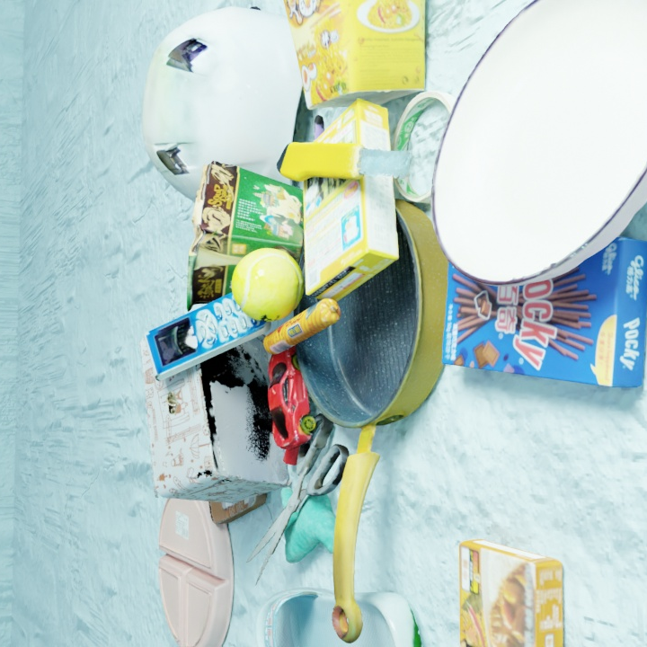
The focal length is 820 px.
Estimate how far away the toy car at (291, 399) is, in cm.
79.4
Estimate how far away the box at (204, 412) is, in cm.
90.0
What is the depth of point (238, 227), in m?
0.752
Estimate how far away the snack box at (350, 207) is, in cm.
65.6
